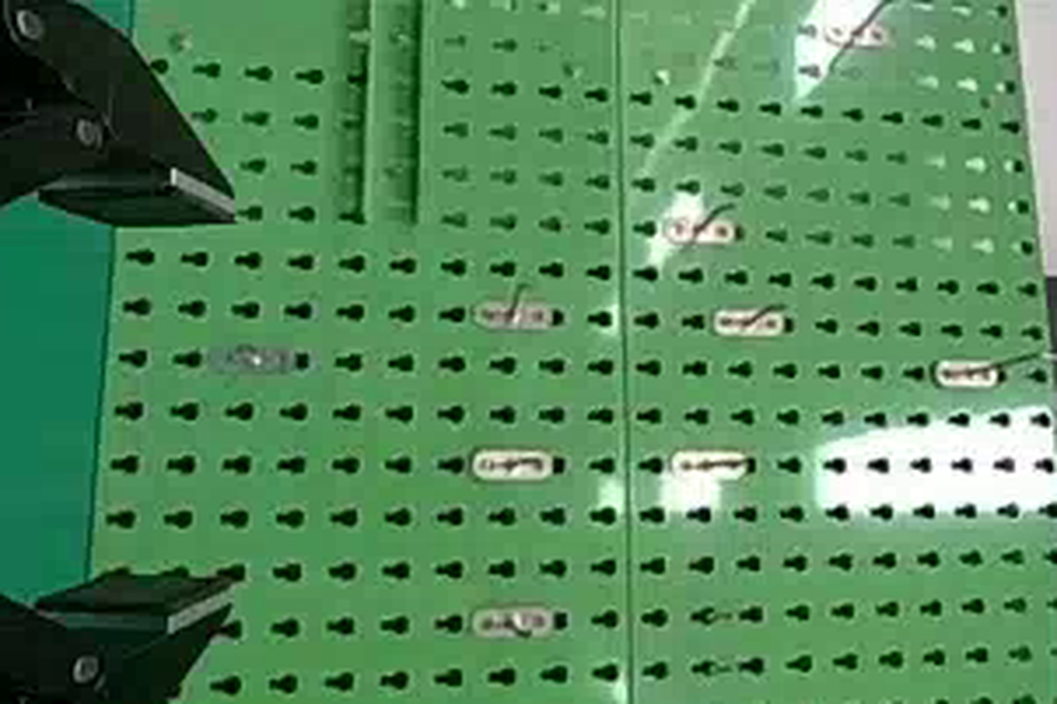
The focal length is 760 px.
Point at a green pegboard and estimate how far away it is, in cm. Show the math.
Position in the image: (449, 429)
Endpoints: (110, 392), (1051, 392)
Span in the image = 1051 - 110 = 941 px
True span ≈ 108.9 cm
Distance from the camera = focal length * true span / span in the image = 760 * 108.9 / 941 = 88.0 cm
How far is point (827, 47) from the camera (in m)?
0.956
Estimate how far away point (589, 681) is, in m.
0.803
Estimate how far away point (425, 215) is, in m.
0.855
